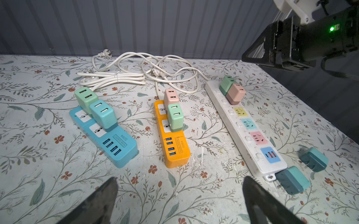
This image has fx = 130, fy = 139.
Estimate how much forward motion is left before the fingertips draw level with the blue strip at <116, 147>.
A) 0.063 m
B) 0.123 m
B
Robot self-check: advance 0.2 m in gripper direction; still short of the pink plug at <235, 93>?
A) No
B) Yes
B
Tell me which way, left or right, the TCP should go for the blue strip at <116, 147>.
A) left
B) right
A
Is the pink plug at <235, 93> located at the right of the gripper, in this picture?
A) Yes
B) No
A
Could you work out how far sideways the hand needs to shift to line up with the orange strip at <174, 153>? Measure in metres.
Left: 0.007 m.
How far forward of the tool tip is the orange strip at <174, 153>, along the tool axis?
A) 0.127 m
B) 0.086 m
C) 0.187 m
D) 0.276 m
A
